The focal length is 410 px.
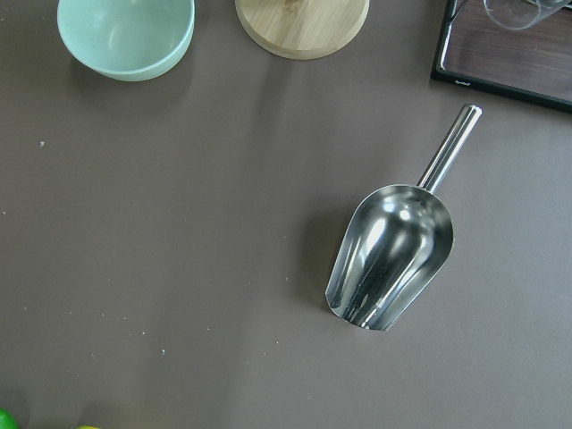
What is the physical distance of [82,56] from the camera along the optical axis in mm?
403

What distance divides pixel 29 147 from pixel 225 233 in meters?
0.231

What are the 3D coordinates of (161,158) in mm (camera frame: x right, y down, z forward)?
(-134, -58, 439)

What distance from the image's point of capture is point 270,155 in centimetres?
44.1

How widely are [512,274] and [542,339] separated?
6.9cm

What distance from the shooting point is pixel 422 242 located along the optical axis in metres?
0.400

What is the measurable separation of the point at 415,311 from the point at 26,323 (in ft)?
1.281

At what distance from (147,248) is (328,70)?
10.72 inches

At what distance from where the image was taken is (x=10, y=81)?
451 millimetres

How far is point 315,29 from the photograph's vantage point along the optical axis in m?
0.452

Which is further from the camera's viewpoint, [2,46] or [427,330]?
[2,46]

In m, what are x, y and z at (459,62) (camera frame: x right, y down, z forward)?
(0.188, -0.165, 0.451)

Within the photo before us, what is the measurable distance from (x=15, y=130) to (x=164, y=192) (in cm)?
17.6

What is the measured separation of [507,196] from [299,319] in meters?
0.253

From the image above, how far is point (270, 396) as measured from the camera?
0.404 meters

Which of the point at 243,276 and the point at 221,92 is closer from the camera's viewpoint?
the point at 243,276

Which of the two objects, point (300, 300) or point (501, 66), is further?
point (501, 66)

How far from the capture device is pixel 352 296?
1.330ft

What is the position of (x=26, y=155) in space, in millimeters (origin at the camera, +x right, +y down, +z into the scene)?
(-277, -62, 438)

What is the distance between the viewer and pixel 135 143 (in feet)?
1.448

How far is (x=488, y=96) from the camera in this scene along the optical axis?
0.453m
